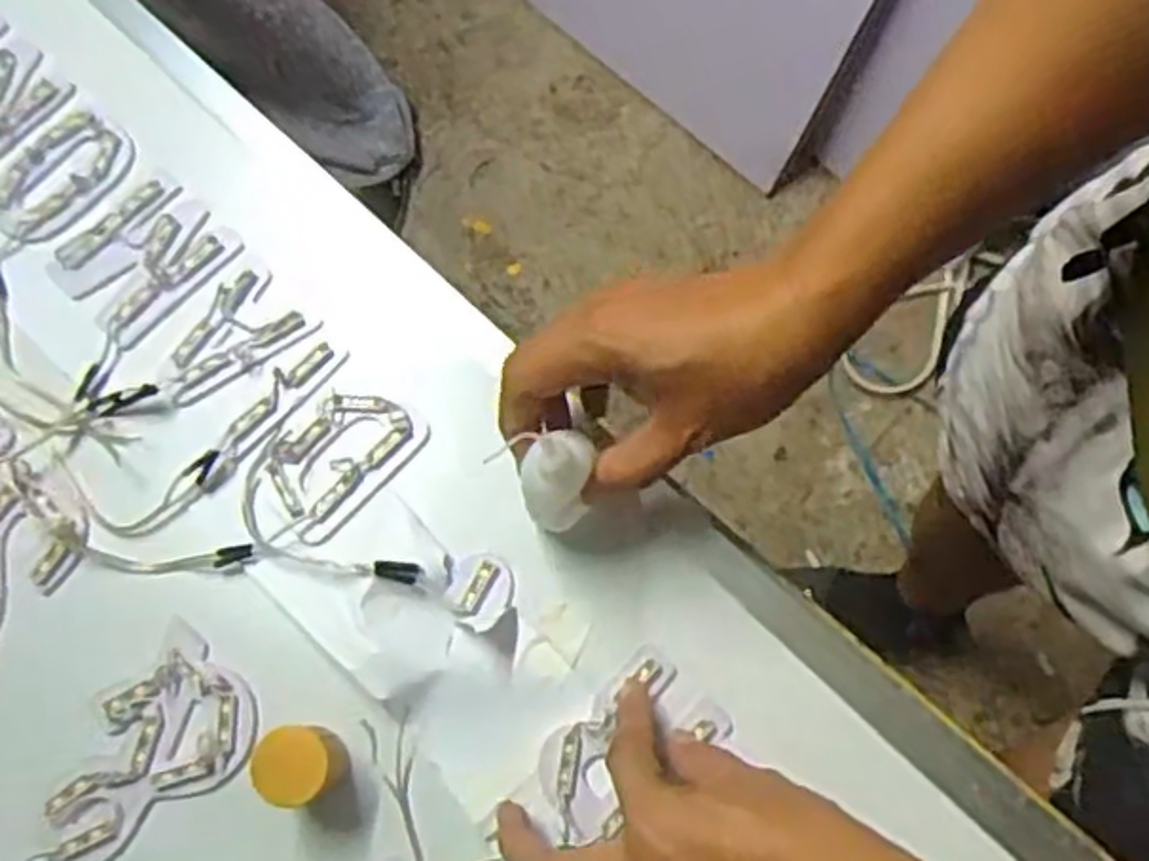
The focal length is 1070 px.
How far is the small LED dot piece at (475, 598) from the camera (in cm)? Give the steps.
Endpoints: (478, 553), (478, 633)
Actual size: about 3.8 cm
Apparent size = 633 - 553 = 80 px
Depth = focal length * actual size / apparent size = 1070 * 3.8 / 80 = 50.8 cm
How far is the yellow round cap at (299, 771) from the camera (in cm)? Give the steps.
Endpoints: (249, 766), (350, 766)
Actual size: about 4.5 cm
Apparent size = 350 - 249 = 101 px
Depth = focal length * actual size / apparent size = 1070 * 4.5 / 101 = 47.7 cm
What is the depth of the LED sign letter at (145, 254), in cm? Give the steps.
Endpoints: (79, 301), (196, 200)
Actual size: about 8.3 cm
Apparent size = sqrt((196 - 79)^2 + (301 - 200)^2) = 155 px
Depth = focal length * actual size / apparent size = 1070 * 8.3 / 155 = 57.3 cm
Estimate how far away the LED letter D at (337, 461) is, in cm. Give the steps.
Endpoints: (272, 536), (404, 407)
Actual size: about 9.2 cm
Apparent size = sqrt((404 - 272)^2 + (536 - 407)^2) = 185 px
Depth = focal length * actual size / apparent size = 1070 * 9.2 / 185 = 53.2 cm
